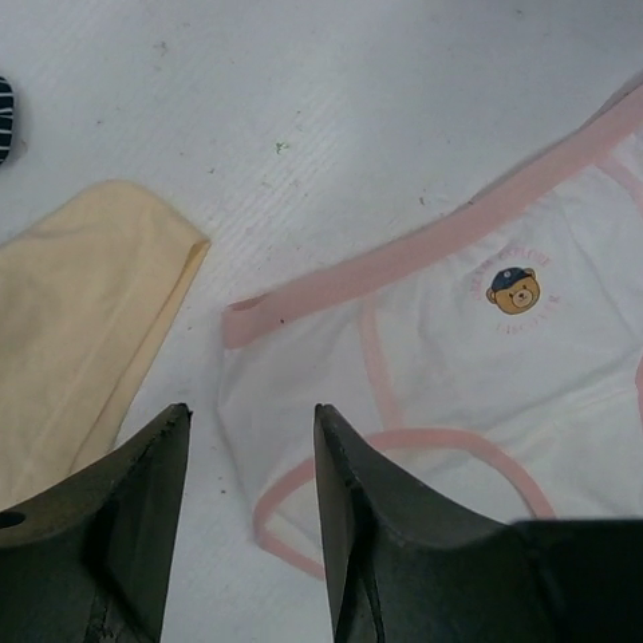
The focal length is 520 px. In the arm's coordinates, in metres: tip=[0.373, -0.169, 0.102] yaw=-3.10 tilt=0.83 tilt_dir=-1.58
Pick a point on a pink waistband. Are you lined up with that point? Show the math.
Pink waistband: pixel (253, 318)
Spot straight below the gripper: (251, 376)
Offset right in the image ≈ 0.001 m
Offset up in the image ≈ 0.027 m
Image right, in the arm's axes = (cos(yaw), sin(yaw)) = (cos(-3.10), sin(-3.10)) = (-0.999, -0.042)
Image up, in the arm's axes = (-sin(yaw), cos(yaw)) = (0.042, -0.999)
Move = offset right * image right + offset up * image up = 0.001 * (-0.999, -0.042) + 0.027 * (0.042, -0.999) = (0.000, -0.027) m
Target = tip + move = (0.373, -0.169) + (0.000, -0.027) = (0.373, -0.196) m
Distance to move = sqrt(0.000^2 + (-0.027)^2) = 0.027 m
Lined up (within 0.02 m)? 0.027 >= 0.02, so no
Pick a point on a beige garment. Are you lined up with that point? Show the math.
Beige garment: pixel (7, 382)
Spot straight below the gripper: (251, 376)
Offset right in the image ≈ -0.100 m
Offset up in the image ≈ 0.000 m
Image right, in the arm's axes = (cos(yaw), sin(yaw)) = (cos(-3.10), sin(-3.10)) = (-0.999, -0.042)
Image up, in the arm's axes = (-sin(yaw), cos(yaw)) = (0.042, -0.999)
Move = offset right * image right + offset up * image up = -0.100 * (-0.999, -0.042) + 0.000 * (0.042, -0.999) = (0.100, 0.004) m
Target = tip + move = (0.373, -0.169) + (0.100, 0.004) = (0.473, -0.165) m
Distance to move = sqrt(0.100^2 + 0.004^2) = 0.100 m
Lined up (within 0.02 m)? 0.100 >= 0.02, so no
